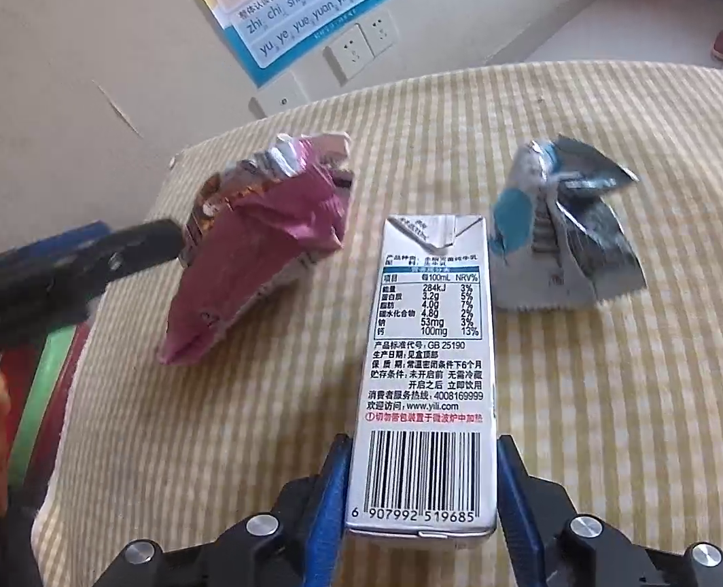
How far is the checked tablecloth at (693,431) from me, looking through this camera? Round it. Its depth is about 11 centimetres.
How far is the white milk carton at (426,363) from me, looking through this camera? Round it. Its depth is about 11 centimetres.
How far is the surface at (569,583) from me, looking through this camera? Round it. Its depth is about 5 centimetres.
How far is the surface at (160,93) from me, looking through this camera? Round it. Its depth is about 51 centimetres.
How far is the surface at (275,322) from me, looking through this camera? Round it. Its depth is about 23 centimetres.
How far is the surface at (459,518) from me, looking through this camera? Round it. Its depth is about 9 centimetres.
